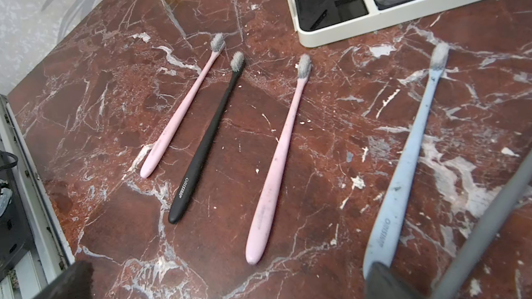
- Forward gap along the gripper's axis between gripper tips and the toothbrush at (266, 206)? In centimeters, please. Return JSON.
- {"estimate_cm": 10.9}
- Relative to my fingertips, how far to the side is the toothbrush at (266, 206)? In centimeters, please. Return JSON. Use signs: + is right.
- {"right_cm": 3.2}
